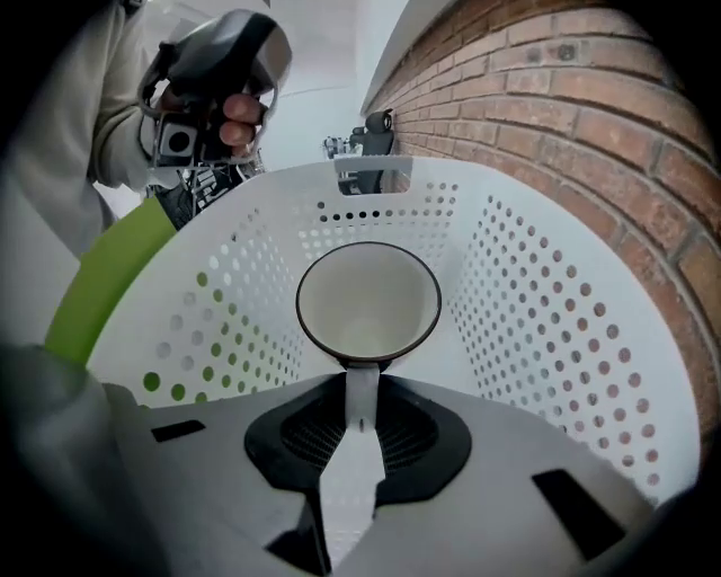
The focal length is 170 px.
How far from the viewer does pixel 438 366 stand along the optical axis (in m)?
0.204

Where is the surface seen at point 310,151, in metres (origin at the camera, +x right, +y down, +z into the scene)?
(-1.115, -2.903, 2.920)

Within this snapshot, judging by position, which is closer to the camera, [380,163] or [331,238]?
[380,163]

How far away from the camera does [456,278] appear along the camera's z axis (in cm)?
21.9

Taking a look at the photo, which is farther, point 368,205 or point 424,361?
point 424,361

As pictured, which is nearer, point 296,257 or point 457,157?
point 296,257

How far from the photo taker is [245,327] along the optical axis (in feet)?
0.450

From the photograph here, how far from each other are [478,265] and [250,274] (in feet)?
0.794

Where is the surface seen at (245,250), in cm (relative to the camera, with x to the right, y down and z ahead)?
(-11.0, -3.6, 13.8)

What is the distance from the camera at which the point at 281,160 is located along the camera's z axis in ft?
9.643

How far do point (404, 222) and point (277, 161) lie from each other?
14.073 ft

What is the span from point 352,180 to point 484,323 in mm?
1371

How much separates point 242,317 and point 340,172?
174mm

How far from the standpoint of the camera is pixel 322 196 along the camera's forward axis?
0.167 meters

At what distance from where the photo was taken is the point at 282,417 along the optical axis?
0.055 metres

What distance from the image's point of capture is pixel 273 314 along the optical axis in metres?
0.180

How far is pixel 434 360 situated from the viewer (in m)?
0.211
